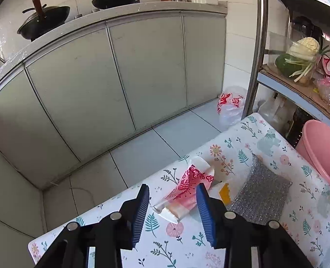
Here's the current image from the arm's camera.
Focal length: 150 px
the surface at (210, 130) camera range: 0.966 m
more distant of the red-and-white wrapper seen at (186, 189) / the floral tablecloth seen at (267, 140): the floral tablecloth
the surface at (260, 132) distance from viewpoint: 0.254 m
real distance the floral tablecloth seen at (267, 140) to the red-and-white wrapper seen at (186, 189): 0.197 m
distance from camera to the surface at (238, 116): 0.818 m
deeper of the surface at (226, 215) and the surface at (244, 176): the surface at (244, 176)
